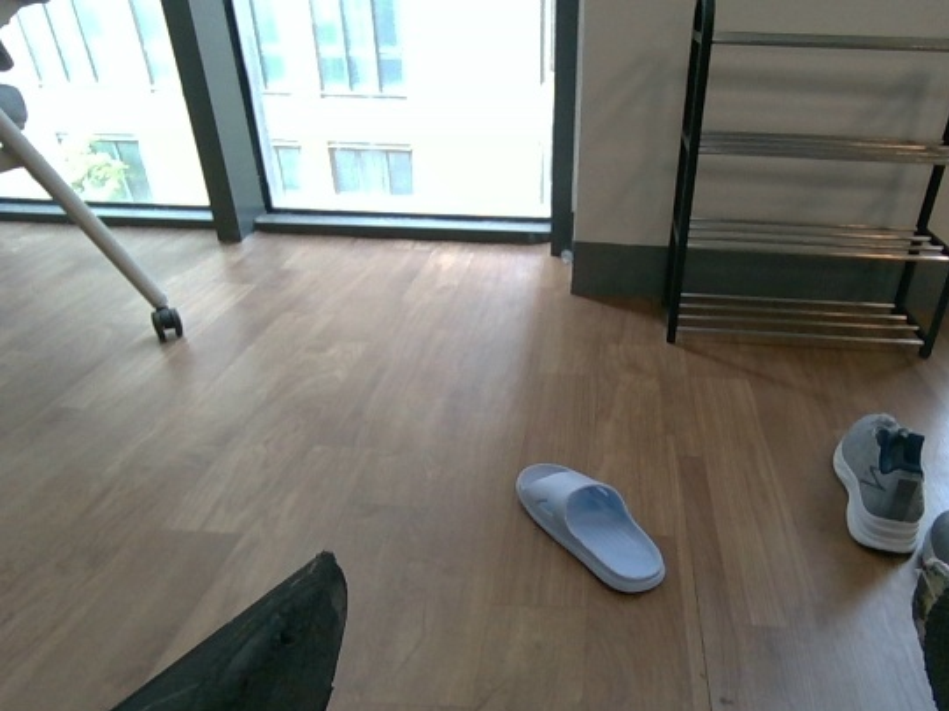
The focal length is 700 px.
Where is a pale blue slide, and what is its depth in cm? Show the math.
Pixel: (583, 513)
Edges: (569, 549), (621, 497)
Apparent span = √((621 - 569)² + (549 - 497)²) = 74 px
Real span ≈ 8.9 cm
Depth = focal length × real span / apparent span = 700 × 8.9 / 74 = 84.2 cm
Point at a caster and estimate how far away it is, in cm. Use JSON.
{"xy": [165, 320], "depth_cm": 130.7}
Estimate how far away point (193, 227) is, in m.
1.909
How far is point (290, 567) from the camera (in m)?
0.798
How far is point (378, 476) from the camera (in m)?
0.946
